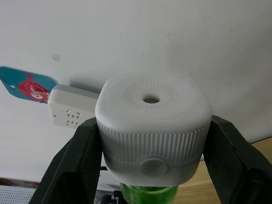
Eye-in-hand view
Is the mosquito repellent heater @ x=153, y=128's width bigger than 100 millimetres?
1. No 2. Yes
1.

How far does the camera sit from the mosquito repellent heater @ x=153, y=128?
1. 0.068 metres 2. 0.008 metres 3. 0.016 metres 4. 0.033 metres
1.

